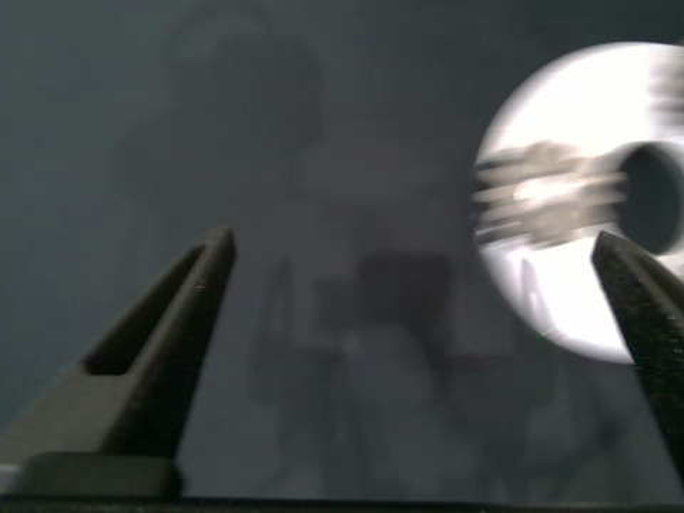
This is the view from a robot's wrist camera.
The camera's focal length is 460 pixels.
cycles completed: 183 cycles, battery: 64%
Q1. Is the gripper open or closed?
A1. It is open.

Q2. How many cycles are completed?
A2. 183 cycles are completed.

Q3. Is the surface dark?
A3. Yes, the surface is dark.

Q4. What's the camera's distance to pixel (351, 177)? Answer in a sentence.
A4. From the look of it, pixel (351, 177) is 7.9 in from the camera.

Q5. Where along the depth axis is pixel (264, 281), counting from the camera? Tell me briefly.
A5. From the lens, pixel (264, 281) is about 8.0 in away.

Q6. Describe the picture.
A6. Two dark gripper fingers are spread over a dark, shiny surface, with a blurry white round object with a dark center and grey ridged parts at the right.

